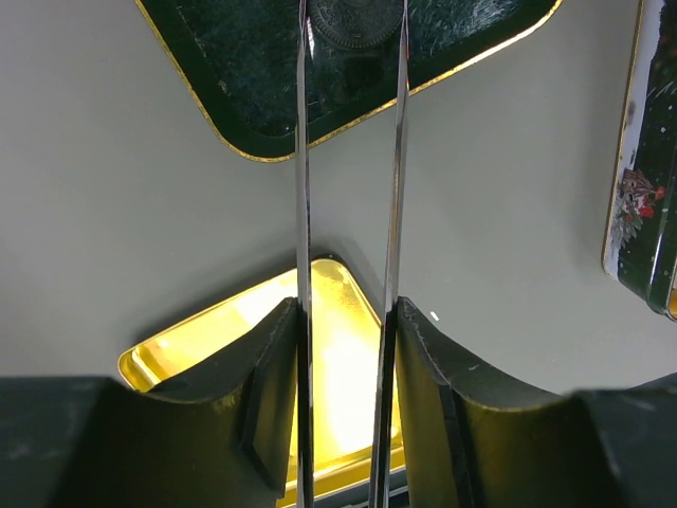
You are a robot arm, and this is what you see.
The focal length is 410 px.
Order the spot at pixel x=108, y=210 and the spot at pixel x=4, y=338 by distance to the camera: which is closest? Pretty sure it's the spot at pixel x=108, y=210.
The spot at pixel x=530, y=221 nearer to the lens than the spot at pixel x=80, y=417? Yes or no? No
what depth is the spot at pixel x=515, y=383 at That's 7.6 cm.
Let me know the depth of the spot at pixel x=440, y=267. Depth: 25.7 cm.
